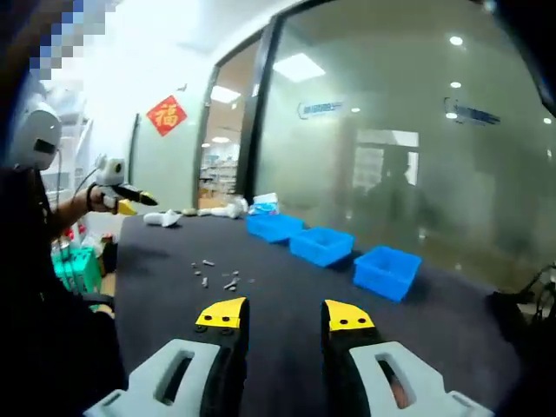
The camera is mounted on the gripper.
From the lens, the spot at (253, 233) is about 0.576 metres away.
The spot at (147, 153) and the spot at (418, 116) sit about 1.977 metres from each other.
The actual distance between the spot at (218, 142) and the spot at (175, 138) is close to 0.449 metres.
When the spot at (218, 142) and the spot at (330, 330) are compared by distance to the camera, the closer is the spot at (330, 330).
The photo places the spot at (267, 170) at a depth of 0.973 metres.
